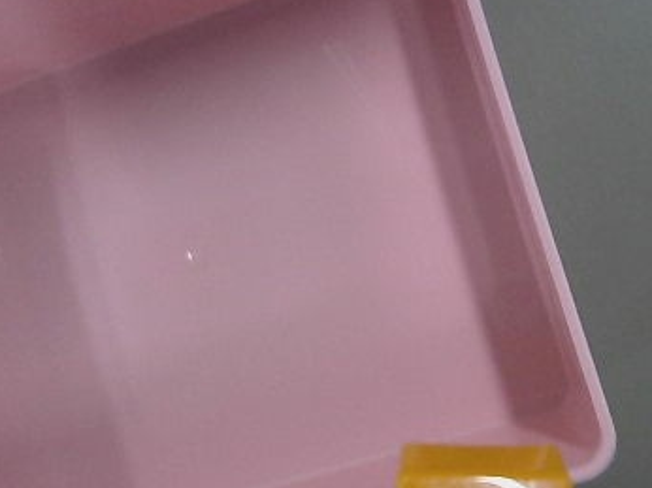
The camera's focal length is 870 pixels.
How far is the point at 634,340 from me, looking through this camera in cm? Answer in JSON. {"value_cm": 36.8}
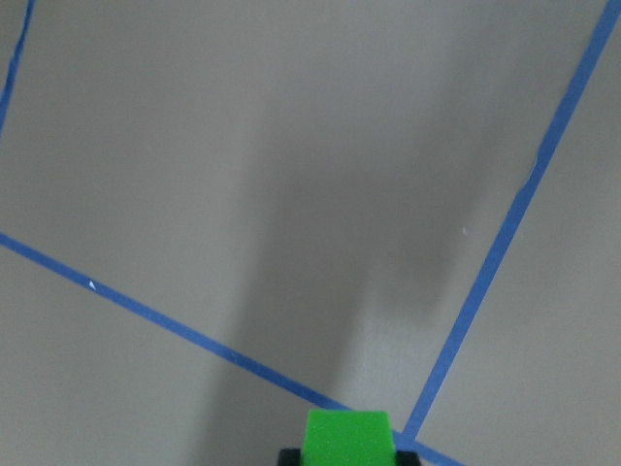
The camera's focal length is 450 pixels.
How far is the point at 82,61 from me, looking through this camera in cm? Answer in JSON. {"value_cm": 34.9}
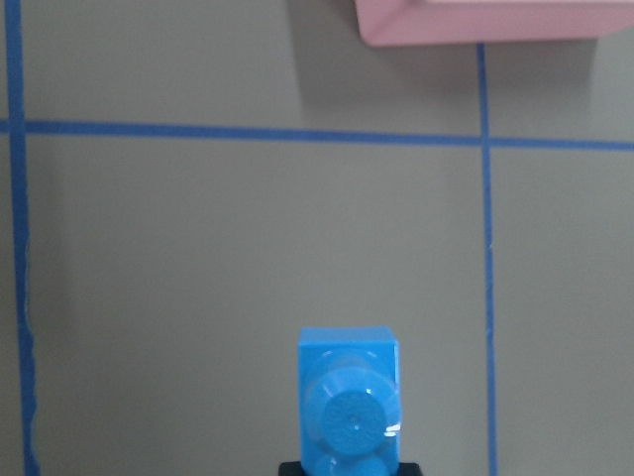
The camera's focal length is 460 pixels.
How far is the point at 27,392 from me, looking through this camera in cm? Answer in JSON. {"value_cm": 33.0}
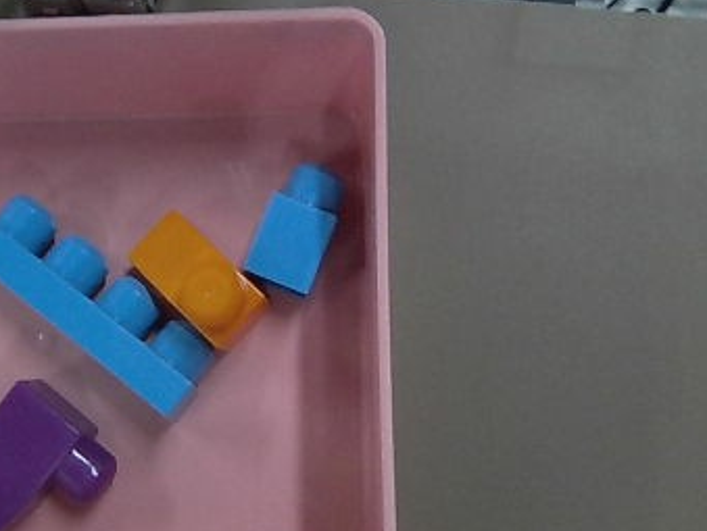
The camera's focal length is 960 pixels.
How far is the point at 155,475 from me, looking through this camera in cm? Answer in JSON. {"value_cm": 44.6}
